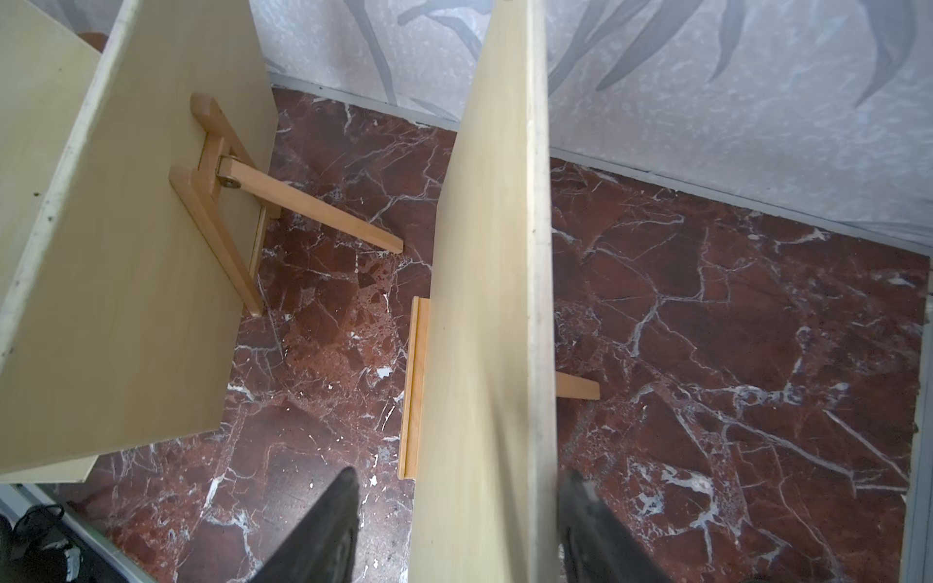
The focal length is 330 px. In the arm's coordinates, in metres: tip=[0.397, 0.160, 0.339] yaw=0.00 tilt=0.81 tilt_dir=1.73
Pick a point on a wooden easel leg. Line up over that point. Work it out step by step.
Wooden easel leg: pixel (575, 387)
Spot straight below the gripper: (474, 461)
Offset right in the picture ≈ 0.088 m
Offset up in the picture ≈ 0.046 m
Picture right, in the arm's axes = (cos(yaw), sin(yaw)) = (cos(0.00), sin(0.00)) = (1.000, 0.000)
Picture up, in the arm's axes = (-sin(yaw), cos(yaw)) = (0.000, 1.000)
Move = offset right × picture right + offset up × picture up = 0.088 × (1.000, 0.000) + 0.046 × (0.000, 1.000) = (0.088, 0.046) m
Target = tip + move = (0.397, 0.160) + (0.088, 0.046) = (0.485, 0.206) m
Distance to move = √(0.088² + 0.046²) = 0.099 m
Already lined up (within 0.02 m)? 0.099 ≥ 0.02, so no
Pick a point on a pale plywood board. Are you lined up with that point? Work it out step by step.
Pale plywood board: pixel (121, 308)
Spot straight below the gripper: (474, 461)
Offset right in the picture ≈ -0.248 m
Offset up in the picture ≈ 0.079 m
Picture right, in the arm's axes = (cos(yaw), sin(yaw)) = (cos(0.00), sin(0.00)) = (1.000, 0.000)
Picture up, in the arm's axes = (-sin(yaw), cos(yaw)) = (0.000, 1.000)
Move = offset right × picture right + offset up × picture up = -0.248 × (1.000, 0.000) + 0.079 × (0.000, 1.000) = (-0.248, 0.079) m
Target = tip + move = (0.397, 0.160) + (-0.248, 0.079) = (0.149, 0.239) m
Distance to move = √((-0.248)² + 0.079²) = 0.260 m
Lined up (within 0.02 m)? 0.260 ≥ 0.02, so no
